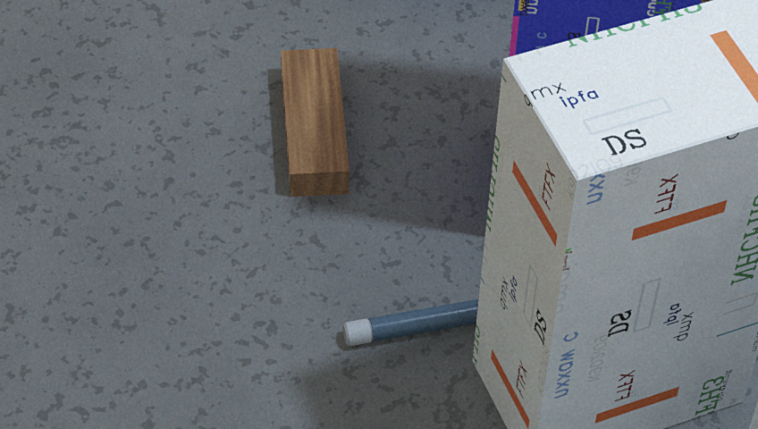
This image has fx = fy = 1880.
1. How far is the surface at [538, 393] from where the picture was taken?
70.9 centimeters
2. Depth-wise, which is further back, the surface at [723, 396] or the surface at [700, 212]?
the surface at [723, 396]
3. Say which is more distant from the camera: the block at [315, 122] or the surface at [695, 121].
the block at [315, 122]
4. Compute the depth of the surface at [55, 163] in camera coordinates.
84.6 centimeters
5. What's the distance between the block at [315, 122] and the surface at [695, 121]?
25.7 centimeters
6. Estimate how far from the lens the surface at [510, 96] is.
64.5 centimeters
